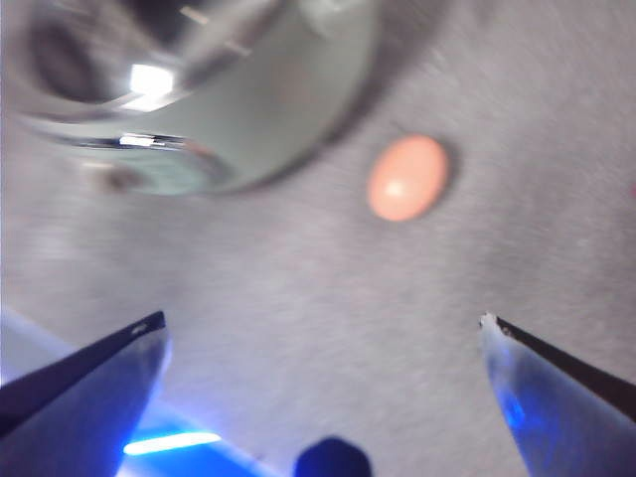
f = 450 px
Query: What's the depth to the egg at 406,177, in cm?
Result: 28.2 centimeters
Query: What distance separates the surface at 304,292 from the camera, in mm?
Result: 318 millimeters
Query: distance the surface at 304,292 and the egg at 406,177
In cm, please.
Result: 10.8 centimeters
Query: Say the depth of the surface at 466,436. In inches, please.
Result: 10.6 inches
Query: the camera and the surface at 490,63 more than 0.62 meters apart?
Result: no
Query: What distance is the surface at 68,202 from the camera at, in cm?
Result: 39.5 centimeters
